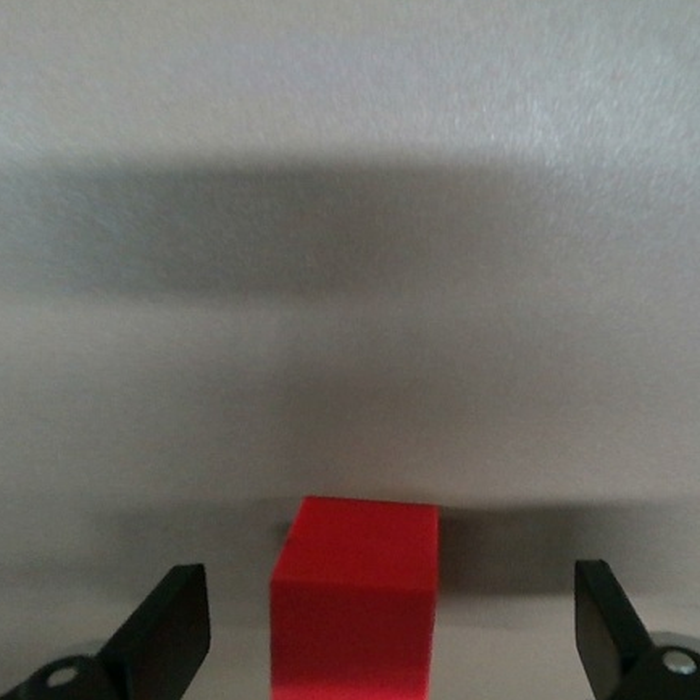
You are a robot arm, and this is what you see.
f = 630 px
distance from fingertips to the red cube - 0.03 m
